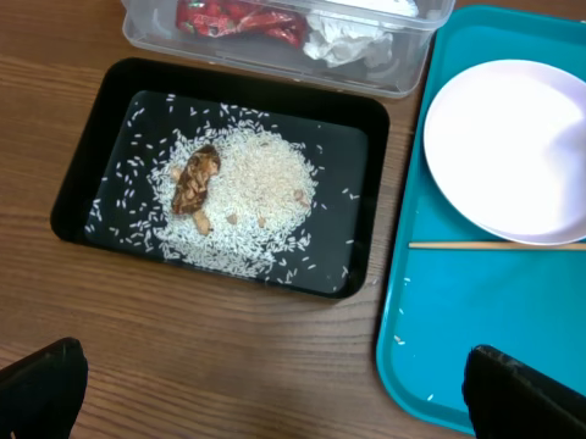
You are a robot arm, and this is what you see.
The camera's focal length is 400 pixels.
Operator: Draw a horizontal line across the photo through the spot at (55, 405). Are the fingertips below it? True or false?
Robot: False.
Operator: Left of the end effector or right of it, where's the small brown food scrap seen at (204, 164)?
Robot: The small brown food scrap seen at (204, 164)? left.
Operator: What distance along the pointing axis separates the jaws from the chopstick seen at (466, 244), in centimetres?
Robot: The chopstick seen at (466, 244): 23.9 centimetres.
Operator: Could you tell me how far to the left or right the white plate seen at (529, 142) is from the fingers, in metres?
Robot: Estimate: 0.241 metres right.
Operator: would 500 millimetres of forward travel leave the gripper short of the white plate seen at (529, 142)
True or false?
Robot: false
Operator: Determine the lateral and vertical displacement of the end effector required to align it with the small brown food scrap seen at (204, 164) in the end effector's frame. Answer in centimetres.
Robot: Go 6.7 centimetres left and 4.2 centimetres down.
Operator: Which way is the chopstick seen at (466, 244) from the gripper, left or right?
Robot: Right, judging by the image.
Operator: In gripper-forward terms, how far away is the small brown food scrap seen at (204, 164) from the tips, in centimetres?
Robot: That'd be 28.2 centimetres.
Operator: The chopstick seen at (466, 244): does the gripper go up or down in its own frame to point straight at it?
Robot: You'd move down.
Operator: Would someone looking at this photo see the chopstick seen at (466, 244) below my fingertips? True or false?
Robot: False.
